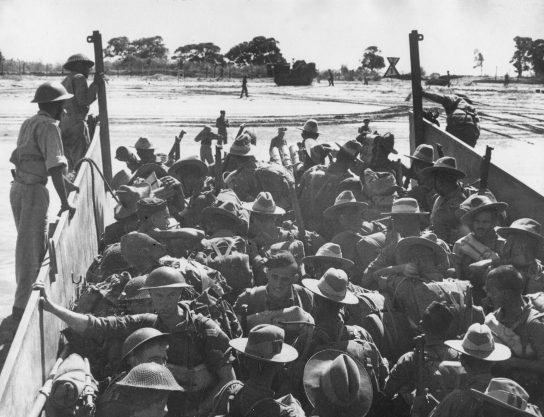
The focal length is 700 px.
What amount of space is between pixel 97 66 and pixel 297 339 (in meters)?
6.74

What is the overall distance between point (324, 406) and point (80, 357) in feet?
6.48

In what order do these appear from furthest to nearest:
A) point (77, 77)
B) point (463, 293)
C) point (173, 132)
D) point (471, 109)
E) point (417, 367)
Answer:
point (173, 132), point (471, 109), point (77, 77), point (463, 293), point (417, 367)

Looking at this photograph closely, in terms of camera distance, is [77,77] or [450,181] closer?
[450,181]

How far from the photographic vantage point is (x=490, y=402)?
3.80 m

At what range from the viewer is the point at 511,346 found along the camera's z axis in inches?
202

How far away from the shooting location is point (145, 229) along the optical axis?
6.88 m

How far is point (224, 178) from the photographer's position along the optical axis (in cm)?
1056

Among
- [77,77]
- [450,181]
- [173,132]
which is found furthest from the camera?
[173,132]

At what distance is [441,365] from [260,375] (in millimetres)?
1417

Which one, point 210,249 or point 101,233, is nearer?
point 210,249

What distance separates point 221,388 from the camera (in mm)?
4938

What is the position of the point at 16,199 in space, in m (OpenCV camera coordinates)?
(-2.54, -0.09, 6.98)

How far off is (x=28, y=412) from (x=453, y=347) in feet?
8.97

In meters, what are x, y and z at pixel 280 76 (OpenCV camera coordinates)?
(0.54, -8.72, 46.47)

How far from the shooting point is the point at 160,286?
16.2ft

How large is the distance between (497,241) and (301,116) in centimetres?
2268

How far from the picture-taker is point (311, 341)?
5223mm

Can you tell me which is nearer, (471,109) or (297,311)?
(297,311)

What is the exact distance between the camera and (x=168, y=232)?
22.5ft

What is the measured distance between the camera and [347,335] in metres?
5.30

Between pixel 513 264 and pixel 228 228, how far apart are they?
296 centimetres

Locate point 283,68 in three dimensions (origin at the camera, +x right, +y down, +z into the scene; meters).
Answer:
(0.73, -9.31, 46.62)
